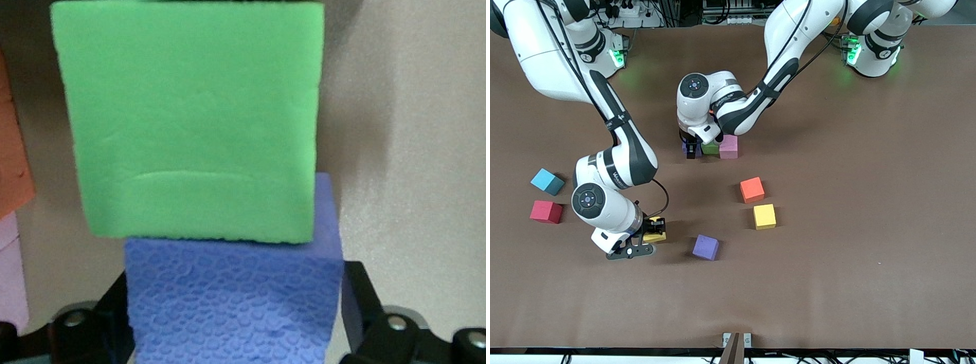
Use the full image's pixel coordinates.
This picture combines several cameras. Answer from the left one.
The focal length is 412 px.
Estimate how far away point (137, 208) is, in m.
0.10
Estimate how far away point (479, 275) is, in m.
0.17
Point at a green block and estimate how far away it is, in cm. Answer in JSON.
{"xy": [185, 118], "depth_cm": 9.2}
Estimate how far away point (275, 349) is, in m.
0.12
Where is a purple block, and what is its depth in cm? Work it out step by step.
Pixel: (234, 303)
Endpoints: (128, 290), (341, 277)
Size in pixels = √((341 − 128)² + (290 − 277)²) = 213 px
Actual size ≈ 5.7 cm
Distance = focal length × actual size ÷ size in pixels = 412 × 5.7 ÷ 213 = 11.0 cm
